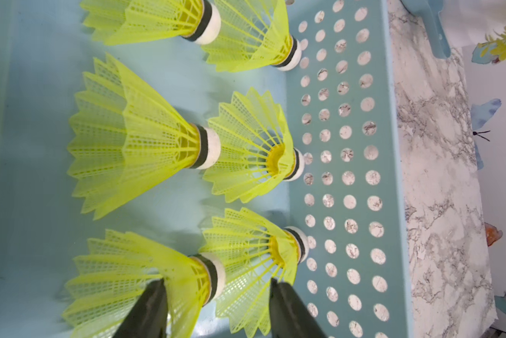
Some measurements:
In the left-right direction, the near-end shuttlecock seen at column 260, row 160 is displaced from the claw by 0.028 metres to the right.
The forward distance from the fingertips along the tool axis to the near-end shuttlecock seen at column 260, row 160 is 0.080 metres.
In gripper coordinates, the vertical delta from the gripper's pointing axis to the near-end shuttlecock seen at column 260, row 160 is 0.007 metres up.
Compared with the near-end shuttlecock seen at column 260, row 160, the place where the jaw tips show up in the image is lower.
